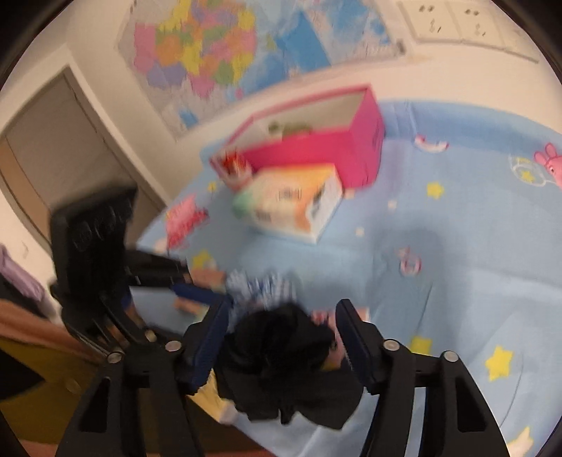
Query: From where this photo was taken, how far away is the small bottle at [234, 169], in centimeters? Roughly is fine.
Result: It's about 30 cm away.
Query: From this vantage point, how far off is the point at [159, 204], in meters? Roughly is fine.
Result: Around 1.43 m.
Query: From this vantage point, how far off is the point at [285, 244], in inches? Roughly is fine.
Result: It's about 10 in away.
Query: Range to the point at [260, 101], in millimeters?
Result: Maybe 457 mm.
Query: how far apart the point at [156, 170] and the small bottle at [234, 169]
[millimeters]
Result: Just about 1273 mm.
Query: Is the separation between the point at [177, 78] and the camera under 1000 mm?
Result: yes
